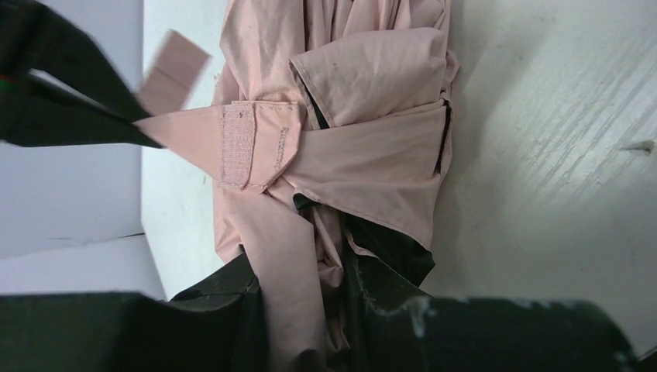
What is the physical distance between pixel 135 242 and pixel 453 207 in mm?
875

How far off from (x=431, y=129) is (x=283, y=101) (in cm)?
5.3

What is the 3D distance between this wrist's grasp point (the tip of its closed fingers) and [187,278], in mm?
449

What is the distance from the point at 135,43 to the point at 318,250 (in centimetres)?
66.7

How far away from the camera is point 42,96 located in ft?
0.45

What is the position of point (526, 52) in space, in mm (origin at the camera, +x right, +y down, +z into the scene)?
(68, -47, 113)

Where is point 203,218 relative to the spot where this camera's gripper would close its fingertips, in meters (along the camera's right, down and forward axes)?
(-0.151, 0.018, 0.276)

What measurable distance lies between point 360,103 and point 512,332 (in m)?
0.08

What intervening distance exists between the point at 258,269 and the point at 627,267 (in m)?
0.11

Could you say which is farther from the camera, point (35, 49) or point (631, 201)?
point (35, 49)

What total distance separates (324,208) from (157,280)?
791mm

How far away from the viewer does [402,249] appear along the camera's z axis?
0.399ft

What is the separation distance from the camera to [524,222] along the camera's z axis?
12.1 centimetres

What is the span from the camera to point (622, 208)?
0.10m

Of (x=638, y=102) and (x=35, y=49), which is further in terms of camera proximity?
(x=35, y=49)

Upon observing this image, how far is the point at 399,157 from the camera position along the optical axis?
114 mm

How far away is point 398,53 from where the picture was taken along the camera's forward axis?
105mm

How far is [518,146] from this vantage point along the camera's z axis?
0.389 feet

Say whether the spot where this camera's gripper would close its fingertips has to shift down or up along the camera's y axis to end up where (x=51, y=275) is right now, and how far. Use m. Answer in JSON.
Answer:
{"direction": "down", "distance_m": 0.163}

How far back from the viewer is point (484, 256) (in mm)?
134

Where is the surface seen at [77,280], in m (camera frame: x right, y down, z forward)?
(-0.532, 0.192, 0.708)

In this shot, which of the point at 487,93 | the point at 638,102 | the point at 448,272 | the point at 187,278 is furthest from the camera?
the point at 187,278

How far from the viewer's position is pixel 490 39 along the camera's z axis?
0.399 ft

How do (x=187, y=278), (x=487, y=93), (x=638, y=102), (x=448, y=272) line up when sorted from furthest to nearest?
(x=187, y=278), (x=448, y=272), (x=487, y=93), (x=638, y=102)

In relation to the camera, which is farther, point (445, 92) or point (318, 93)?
point (445, 92)

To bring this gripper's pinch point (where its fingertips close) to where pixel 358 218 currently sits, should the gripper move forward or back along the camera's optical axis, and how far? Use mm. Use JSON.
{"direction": "back", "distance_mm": 37}

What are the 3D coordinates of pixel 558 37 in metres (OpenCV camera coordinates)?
(0.074, -0.049, 0.105)
